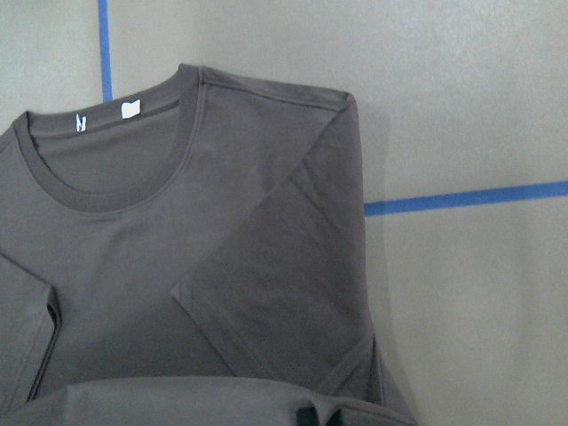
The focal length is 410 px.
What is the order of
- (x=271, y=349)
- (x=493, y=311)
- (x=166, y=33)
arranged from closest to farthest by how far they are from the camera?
1. (x=493, y=311)
2. (x=271, y=349)
3. (x=166, y=33)

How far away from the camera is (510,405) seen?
272mm

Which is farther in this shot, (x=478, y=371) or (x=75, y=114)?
(x=75, y=114)

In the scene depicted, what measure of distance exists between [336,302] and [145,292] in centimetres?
16.3

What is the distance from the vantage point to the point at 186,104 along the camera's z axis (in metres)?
0.351

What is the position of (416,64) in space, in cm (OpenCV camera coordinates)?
(9.7, -10.9, 30.4)

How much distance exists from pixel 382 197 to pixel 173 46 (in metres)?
0.223

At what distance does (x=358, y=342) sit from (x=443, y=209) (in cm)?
11.3

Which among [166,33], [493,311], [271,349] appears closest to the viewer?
[493,311]

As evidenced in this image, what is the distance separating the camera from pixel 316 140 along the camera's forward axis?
12.35 inches

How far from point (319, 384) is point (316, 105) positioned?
0.692 ft

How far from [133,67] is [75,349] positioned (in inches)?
10.12

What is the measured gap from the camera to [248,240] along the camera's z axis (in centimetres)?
32.6

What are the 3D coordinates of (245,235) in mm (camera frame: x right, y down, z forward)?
(-32, 19, 327)

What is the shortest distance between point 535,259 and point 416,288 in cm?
8.0

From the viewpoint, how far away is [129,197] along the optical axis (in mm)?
360

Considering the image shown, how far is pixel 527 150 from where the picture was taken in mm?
280

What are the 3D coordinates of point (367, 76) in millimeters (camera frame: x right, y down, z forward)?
(63, -103, 312)

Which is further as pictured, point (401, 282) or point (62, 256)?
point (62, 256)

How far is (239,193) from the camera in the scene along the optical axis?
332mm

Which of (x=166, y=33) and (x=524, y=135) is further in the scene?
(x=166, y=33)

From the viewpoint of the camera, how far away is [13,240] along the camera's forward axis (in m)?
0.390

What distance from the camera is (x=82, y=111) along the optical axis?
1.244 feet
